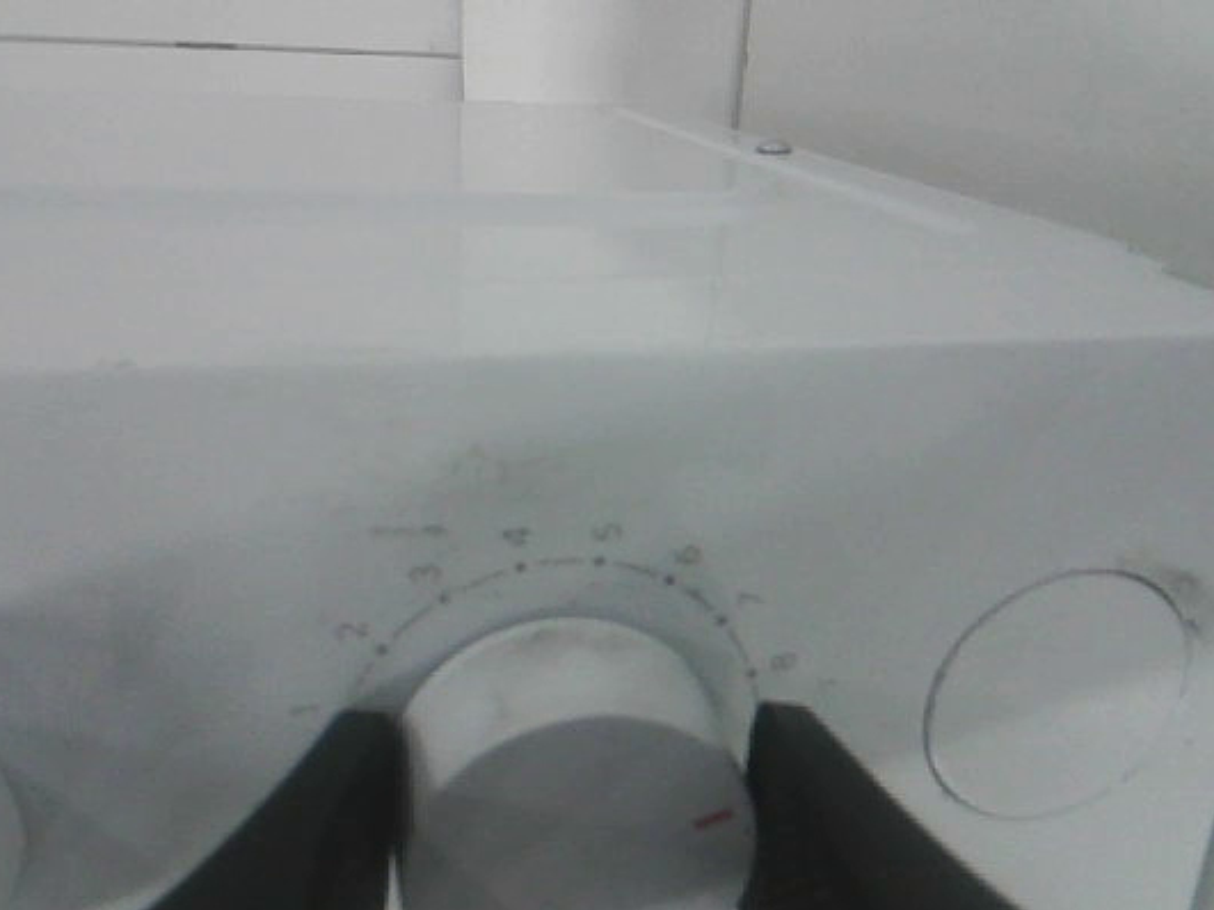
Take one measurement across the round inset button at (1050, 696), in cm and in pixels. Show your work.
True size ≈ 3.6 cm
Edge pixels: (955, 799), (1153, 587)
Size in the image = sqrt((1153 - 955)^2 + (799 - 587)^2) = 290 px
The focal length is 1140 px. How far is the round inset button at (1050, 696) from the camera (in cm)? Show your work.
Depth = focal length * true size / size in the image = 1140 * 3.6 / 290 = 14.2 cm
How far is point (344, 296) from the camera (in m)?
0.130
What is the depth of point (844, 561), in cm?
12.8
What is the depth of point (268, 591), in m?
0.115
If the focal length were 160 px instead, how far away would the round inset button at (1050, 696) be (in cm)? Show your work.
Depth = focal length * true size / size in the image = 160 * 3.6 / 290 = 2.0 cm
